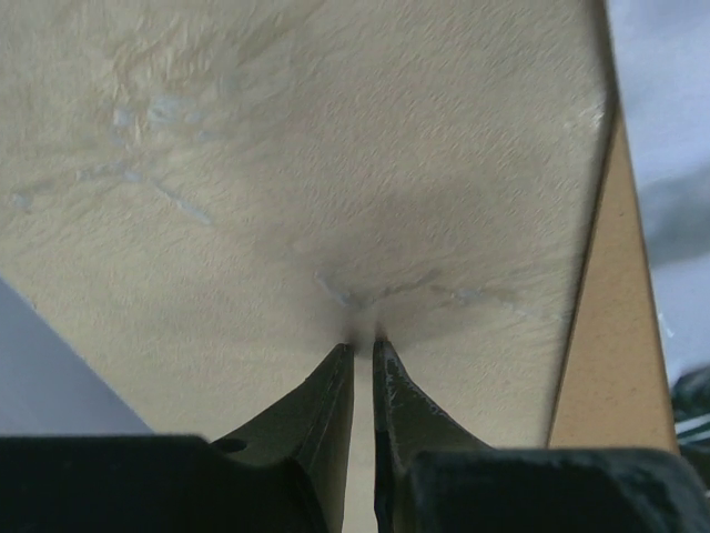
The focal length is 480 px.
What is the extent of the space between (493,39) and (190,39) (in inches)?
2.43

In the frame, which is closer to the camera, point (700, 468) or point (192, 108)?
point (192, 108)

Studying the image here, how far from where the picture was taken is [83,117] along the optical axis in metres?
0.12

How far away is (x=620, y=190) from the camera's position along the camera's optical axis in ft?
0.34

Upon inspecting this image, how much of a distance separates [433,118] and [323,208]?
35 mm

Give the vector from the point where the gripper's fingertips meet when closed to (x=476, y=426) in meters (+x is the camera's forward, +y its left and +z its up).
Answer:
(0.016, -0.040, -0.030)

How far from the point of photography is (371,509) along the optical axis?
0.703 feet

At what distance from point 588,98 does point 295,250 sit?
0.08 m

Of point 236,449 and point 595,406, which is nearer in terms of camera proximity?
point 236,449

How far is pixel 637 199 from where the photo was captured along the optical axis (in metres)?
0.10

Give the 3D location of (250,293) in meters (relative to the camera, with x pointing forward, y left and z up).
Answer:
(0.143, 0.031, -0.008)

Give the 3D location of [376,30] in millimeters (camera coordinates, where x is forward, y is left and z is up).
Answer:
(93, -4, 46)

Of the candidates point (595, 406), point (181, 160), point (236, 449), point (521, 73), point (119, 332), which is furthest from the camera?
point (119, 332)

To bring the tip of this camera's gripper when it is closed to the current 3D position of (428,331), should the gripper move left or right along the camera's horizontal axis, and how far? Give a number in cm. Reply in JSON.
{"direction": "right", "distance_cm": 1.9}

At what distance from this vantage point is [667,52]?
3.36 inches

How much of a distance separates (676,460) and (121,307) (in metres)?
0.16

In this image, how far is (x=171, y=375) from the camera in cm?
17.5

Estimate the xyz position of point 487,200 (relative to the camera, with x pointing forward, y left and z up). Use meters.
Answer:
(0.111, -0.031, 0.016)

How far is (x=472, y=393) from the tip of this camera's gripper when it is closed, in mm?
39

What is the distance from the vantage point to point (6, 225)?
0.14 meters

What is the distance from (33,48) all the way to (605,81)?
0.12 m

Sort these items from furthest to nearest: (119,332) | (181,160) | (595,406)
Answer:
(119,332) > (595,406) > (181,160)

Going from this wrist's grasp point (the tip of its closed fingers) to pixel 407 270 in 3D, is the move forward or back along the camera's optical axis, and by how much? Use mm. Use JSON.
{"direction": "back", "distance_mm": 20}

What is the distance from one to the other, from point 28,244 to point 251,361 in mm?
74

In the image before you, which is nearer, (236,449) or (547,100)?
(236,449)

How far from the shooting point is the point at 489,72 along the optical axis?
0.09 m

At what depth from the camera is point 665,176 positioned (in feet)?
0.33
